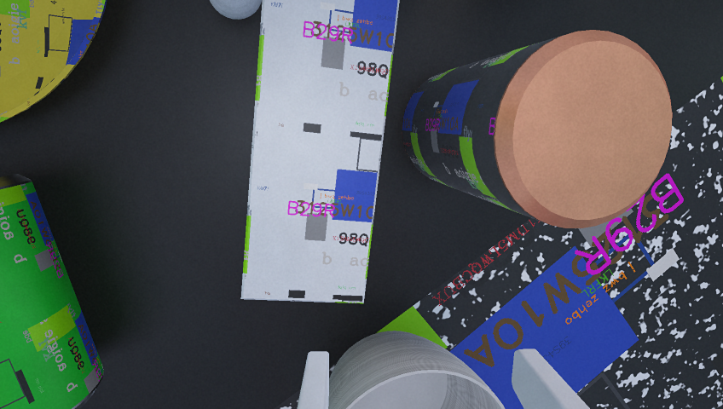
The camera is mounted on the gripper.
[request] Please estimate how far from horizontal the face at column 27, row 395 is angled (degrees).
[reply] 43
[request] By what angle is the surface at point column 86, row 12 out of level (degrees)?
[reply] 34
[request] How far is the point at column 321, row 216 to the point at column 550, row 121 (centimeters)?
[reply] 8.3
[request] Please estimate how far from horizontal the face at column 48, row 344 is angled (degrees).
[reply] 64
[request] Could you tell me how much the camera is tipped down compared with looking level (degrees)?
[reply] 75
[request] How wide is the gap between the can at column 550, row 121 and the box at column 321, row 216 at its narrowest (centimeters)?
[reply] 3.1
